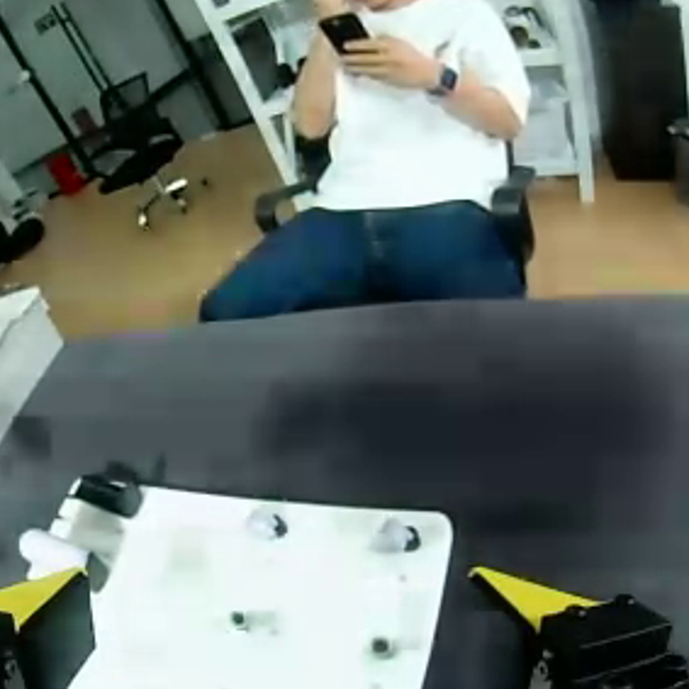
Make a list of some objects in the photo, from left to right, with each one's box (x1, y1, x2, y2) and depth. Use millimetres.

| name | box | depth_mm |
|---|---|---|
| black office chair | [100, 73, 187, 229] | 2660 |
| black office chair | [256, 136, 536, 285] | 786 |
| white plastic bin | [514, 80, 572, 166] | 1661 |

